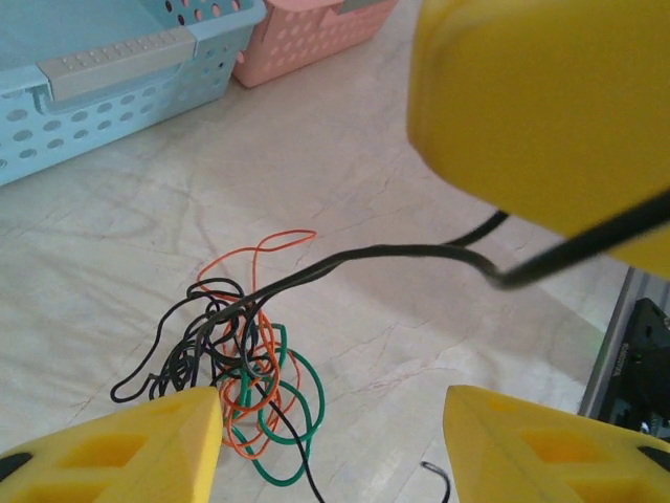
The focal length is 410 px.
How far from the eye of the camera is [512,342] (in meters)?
0.34

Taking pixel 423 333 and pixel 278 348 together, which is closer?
pixel 278 348

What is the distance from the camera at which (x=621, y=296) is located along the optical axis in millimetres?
427

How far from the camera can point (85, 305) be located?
0.22 metres

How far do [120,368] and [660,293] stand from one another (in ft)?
1.77

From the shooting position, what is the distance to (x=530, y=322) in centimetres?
35.4

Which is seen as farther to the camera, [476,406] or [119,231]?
[119,231]

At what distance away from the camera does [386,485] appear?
0.803ft

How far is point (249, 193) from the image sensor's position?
29.4cm

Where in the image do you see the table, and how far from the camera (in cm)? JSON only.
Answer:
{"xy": [345, 137], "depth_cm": 35.8}

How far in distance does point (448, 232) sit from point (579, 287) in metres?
0.16

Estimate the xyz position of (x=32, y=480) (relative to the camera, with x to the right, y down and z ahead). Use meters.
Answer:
(-0.042, 0.032, 0.058)

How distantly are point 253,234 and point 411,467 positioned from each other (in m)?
0.18

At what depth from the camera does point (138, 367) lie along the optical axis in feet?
0.72

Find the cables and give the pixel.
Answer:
[237,361]

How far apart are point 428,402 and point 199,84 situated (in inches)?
10.53

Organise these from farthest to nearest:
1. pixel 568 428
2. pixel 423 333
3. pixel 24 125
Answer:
pixel 423 333, pixel 24 125, pixel 568 428

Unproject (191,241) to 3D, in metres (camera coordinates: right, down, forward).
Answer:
(-0.088, -0.007, 0.261)

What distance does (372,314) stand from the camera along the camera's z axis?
0.29m
